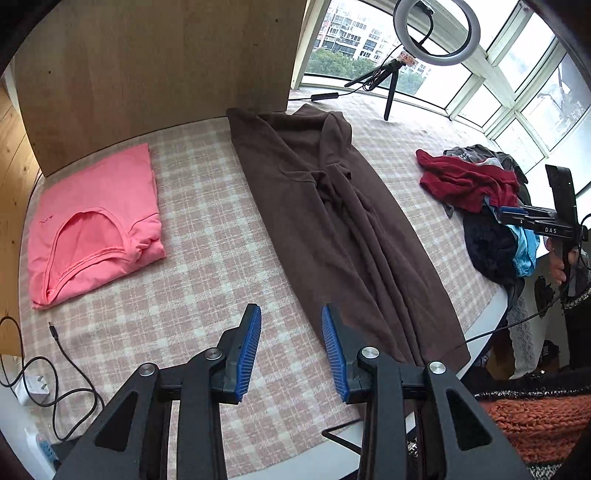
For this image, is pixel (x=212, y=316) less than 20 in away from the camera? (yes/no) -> yes
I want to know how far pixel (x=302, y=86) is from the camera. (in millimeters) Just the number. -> 513
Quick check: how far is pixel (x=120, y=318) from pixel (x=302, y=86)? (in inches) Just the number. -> 25.8
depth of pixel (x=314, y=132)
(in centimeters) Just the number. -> 38.8
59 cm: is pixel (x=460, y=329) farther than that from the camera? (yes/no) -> no
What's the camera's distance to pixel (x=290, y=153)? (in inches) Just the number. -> 13.7
